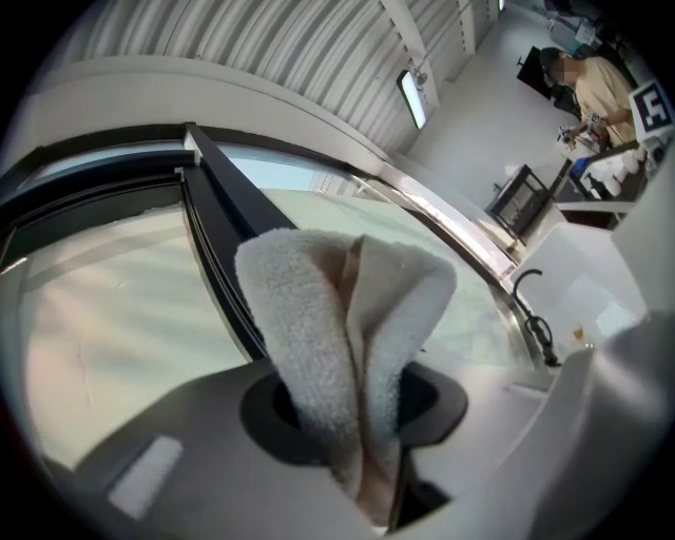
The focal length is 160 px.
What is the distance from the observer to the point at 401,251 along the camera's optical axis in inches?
2.83

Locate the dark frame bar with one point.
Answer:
(242, 225)

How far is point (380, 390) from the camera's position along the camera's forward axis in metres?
0.061

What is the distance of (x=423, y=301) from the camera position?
6.6 centimetres

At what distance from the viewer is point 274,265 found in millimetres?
62

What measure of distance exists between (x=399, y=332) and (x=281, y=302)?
0.170ft

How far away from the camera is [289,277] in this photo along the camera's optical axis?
62mm

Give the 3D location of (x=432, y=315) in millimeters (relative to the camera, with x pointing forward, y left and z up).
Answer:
(65, -41, -21)

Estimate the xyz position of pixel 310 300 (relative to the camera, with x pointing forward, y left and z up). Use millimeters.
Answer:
(60, 12, -12)

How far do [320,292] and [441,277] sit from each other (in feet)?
0.182

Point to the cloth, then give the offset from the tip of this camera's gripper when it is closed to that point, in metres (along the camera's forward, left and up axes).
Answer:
(343, 349), offset (-0.048, 0.007, 0.020)

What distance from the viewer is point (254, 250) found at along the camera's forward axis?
0.062 metres

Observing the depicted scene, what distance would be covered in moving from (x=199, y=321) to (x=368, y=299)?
21.2cm

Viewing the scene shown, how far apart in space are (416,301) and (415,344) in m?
0.020

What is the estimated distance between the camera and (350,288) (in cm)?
7.2

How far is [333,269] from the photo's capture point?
7.3cm
